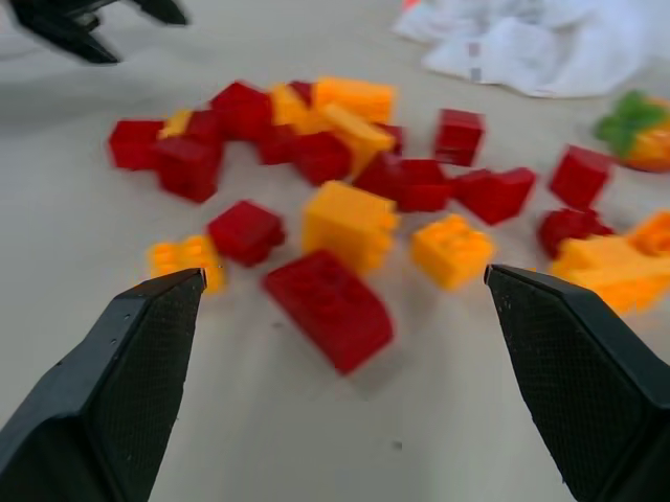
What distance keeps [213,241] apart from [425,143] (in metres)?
0.181

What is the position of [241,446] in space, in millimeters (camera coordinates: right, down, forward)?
(-32, 70, 148)

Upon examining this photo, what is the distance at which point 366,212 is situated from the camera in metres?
0.198

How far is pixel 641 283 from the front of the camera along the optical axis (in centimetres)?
18.7

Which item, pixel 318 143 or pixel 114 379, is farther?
pixel 318 143

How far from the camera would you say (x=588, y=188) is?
0.819 ft

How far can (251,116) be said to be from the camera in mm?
281

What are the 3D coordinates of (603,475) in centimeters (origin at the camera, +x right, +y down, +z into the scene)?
(4.2, 3.4, 6.2)

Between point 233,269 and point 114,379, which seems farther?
point 233,269

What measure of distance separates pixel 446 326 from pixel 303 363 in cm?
6.8

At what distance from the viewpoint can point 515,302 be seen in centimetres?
9.0

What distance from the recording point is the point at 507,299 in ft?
0.311

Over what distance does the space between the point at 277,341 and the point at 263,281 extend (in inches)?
1.41

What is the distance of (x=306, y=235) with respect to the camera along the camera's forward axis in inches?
8.16

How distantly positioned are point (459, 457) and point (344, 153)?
182mm

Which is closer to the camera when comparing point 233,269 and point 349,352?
point 349,352

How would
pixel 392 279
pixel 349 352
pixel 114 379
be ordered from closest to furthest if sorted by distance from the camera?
pixel 114 379
pixel 349 352
pixel 392 279

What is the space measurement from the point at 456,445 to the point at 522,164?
8.31 inches

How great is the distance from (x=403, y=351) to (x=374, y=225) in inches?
2.30

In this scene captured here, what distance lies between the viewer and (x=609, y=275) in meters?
0.181

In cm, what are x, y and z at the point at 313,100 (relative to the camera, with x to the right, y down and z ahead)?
(-1.2, -10.8, 29.6)

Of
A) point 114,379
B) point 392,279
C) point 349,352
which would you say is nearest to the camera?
point 114,379

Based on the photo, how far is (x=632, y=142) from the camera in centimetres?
28.9
